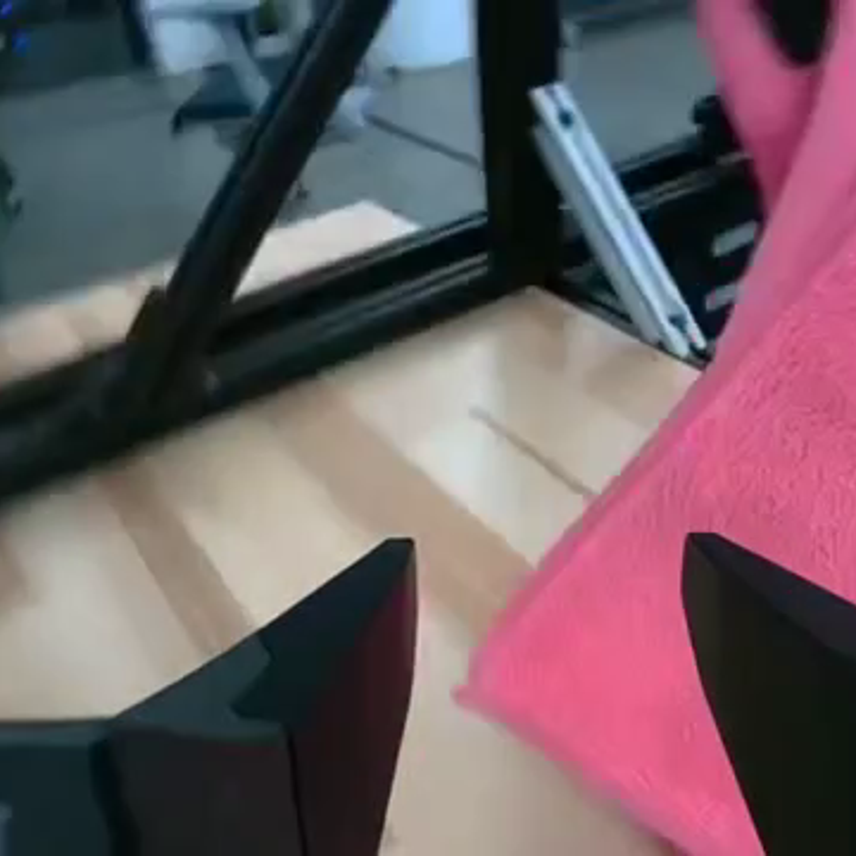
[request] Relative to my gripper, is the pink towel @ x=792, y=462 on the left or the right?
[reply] right
